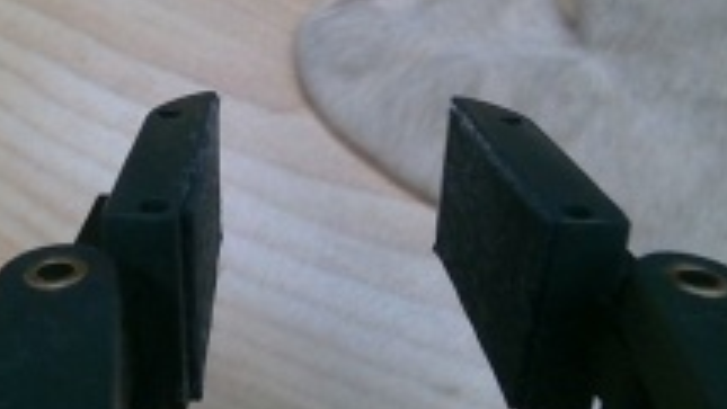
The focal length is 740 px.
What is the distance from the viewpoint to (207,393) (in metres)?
0.15

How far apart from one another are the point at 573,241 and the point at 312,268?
9.5 centimetres

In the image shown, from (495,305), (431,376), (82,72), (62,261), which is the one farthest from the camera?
(82,72)

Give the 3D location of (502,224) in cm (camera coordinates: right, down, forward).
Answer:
(1.6, 0.2, 8.8)

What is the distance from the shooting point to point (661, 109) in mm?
182

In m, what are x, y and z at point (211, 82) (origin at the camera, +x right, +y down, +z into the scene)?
(-0.039, -0.031, 0.185)

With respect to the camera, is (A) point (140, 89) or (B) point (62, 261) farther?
(A) point (140, 89)

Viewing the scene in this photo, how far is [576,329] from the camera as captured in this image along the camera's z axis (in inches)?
3.22

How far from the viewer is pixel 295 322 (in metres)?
0.16

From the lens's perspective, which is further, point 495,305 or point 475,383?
point 475,383

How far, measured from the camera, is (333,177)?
178 mm

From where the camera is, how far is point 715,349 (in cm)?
6.7

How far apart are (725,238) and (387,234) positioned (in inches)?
2.84

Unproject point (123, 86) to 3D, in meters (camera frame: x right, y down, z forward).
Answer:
(-0.061, -0.030, 0.180)

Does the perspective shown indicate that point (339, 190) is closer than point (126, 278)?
No

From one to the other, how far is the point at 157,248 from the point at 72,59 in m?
0.13

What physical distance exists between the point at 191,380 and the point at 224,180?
9.5cm

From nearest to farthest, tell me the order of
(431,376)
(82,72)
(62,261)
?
(62,261) → (431,376) → (82,72)

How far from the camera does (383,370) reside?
159 millimetres

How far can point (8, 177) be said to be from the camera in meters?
0.16

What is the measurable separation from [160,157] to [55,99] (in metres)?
0.11

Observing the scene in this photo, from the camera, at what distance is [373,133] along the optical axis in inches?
7.12
